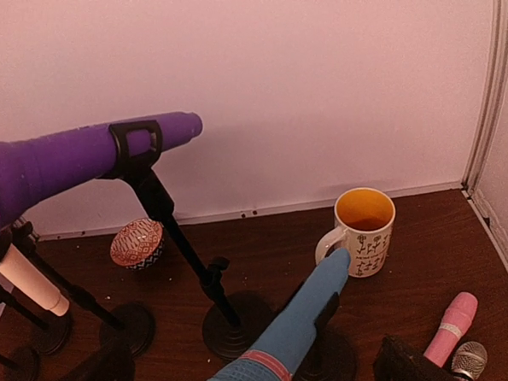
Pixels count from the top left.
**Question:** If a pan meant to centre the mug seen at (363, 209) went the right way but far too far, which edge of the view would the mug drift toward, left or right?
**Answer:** left

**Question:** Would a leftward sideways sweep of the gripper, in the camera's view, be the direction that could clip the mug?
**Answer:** no

